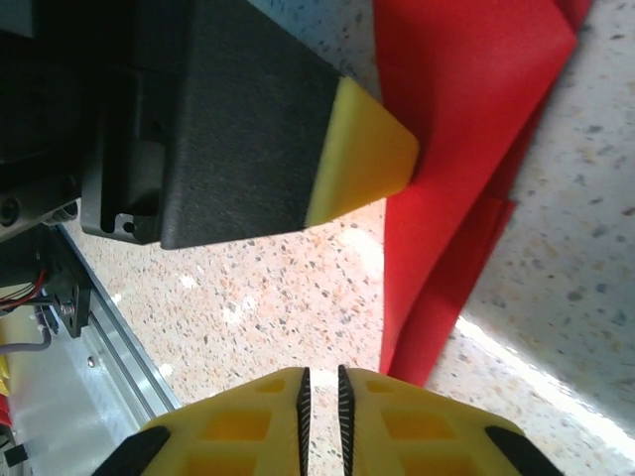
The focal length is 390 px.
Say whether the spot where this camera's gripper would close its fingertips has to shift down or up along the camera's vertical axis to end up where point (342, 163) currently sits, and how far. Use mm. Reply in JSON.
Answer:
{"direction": "up", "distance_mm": 53}

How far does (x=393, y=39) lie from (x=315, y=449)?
160 mm

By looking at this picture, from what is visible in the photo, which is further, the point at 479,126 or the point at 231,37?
the point at 479,126

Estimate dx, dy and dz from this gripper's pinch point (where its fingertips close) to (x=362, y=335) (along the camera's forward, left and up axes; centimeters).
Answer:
(4.8, -1.5, 0.1)

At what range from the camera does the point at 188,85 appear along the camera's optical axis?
0.257ft

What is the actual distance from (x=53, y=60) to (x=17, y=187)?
0.093 feet

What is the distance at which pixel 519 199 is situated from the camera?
3.96 inches

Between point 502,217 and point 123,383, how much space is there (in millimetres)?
307

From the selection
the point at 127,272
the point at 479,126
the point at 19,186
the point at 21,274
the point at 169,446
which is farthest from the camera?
the point at 21,274

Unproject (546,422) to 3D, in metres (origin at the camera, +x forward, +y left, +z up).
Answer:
(0.104, -0.062, -0.049)

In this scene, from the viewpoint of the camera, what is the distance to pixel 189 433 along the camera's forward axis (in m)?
0.06

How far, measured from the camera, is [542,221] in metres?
0.10

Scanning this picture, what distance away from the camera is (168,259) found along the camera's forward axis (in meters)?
0.23

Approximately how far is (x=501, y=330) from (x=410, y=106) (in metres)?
0.07

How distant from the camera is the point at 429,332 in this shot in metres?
0.12

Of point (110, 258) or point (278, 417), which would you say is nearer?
point (278, 417)

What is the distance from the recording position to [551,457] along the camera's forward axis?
0.342 feet

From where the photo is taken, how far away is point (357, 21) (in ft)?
0.41

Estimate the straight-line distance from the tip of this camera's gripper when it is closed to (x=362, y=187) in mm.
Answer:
49

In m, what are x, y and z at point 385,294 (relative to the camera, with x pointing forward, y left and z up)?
(0.129, -0.022, -0.017)

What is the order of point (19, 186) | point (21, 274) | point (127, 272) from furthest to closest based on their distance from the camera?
point (21, 274), point (127, 272), point (19, 186)

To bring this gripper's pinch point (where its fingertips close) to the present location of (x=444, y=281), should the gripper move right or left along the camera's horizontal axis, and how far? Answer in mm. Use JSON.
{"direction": "right", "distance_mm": 36}

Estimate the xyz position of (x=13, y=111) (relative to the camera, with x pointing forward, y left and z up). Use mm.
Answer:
(63, 50, 21)

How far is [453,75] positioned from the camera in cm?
10.5

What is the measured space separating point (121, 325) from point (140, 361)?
0.03 metres
